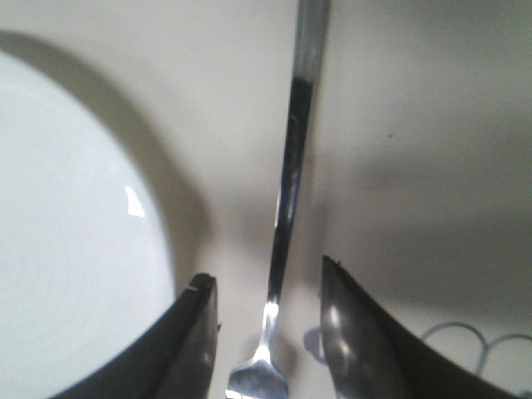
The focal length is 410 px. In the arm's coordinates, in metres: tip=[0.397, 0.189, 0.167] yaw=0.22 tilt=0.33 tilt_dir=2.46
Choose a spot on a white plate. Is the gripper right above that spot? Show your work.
White plate: at (87, 278)
Spot straight below the gripper: (296, 258)
Offset right in the picture ~ -0.088 m
Offset up in the picture ~ -0.010 m
Picture right, in the arm's axes = (cos(yaw), sin(yaw)) = (cos(0.22), sin(0.22)) = (0.976, 0.218)
Picture up, in the arm's axes = (-sin(yaw), cos(yaw)) = (-0.218, 0.976)
Move = offset right * picture right + offset up * picture up = -0.088 * (0.976, 0.218) + (-0.010) * (-0.218, 0.976) = (-0.084, -0.029) m
New position = tip + move = (0.397, 0.189) + (-0.084, -0.029) = (0.313, 0.160) m
Length of the move = sqrt((-0.084)**2 + (-0.029)**2) = 0.089 m
Lined up (within 0.02 m)? 0.089 >= 0.02, so no
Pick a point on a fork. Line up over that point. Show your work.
Fork: at (253, 380)
Spot straight below the gripper: (296, 258)
Offset right in the picture ~ -0.015 m
Offset up in the picture ~ -0.046 m
Picture right, in the arm's axes = (cos(yaw), sin(yaw)) = (cos(0.22), sin(0.22)) = (0.976, 0.218)
Picture up, in the arm's axes = (-sin(yaw), cos(yaw)) = (-0.218, 0.976)
Move = offset right * picture right + offset up * picture up = -0.015 * (0.976, 0.218) + (-0.046) * (-0.218, 0.976) = (-0.005, -0.048) m
New position = tip + move = (0.397, 0.189) + (-0.005, -0.048) = (0.392, 0.141) m
Length of the move = sqrt((-0.005)**2 + (-0.048)**2) = 0.048 m
Already lined up (within 0.02 m)? 0.048 >= 0.02, so no
